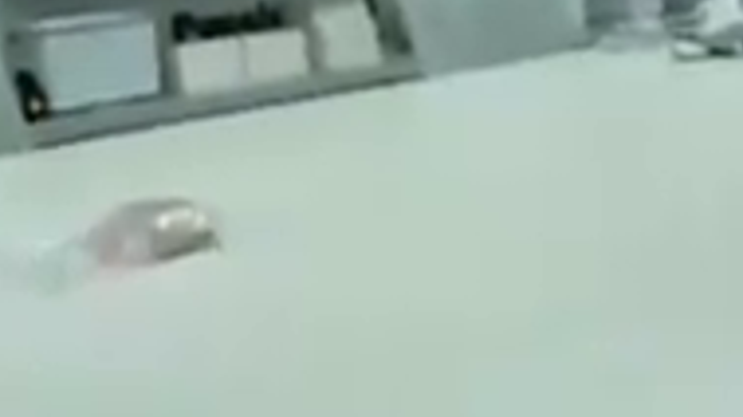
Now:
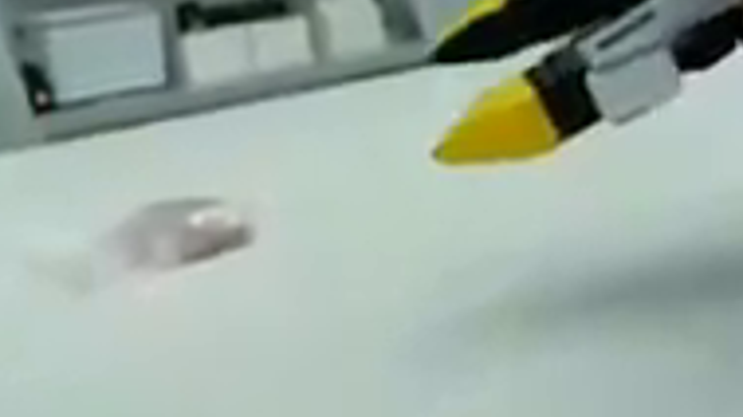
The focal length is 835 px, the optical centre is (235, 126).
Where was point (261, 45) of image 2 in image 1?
[255, 56]
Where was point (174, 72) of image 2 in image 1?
[168, 82]
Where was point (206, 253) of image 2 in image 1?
[189, 255]
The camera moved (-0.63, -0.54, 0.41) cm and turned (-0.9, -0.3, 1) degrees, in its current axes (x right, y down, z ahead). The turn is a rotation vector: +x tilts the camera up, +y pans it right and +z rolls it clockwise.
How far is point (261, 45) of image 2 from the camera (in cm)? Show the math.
Same point in image 1: (255, 56)
Lens distortion: small
Without the rotation = (255, 56) rotated by (0.9, 0.3, -1) degrees = (258, 42)
Disparity in x = 258 - 261 = -3 px, too small to triangulate
Depth ≈ 298.7 cm
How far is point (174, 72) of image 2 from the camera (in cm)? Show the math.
Same point in image 1: (168, 82)
Lens distortion: small
Without the rotation = (168, 82) rotated by (0.9, 0.3, -1) degrees = (171, 70)
Disparity in x = 171 - 174 = -3 px, too small to triangulate
Depth ≈ 290.2 cm
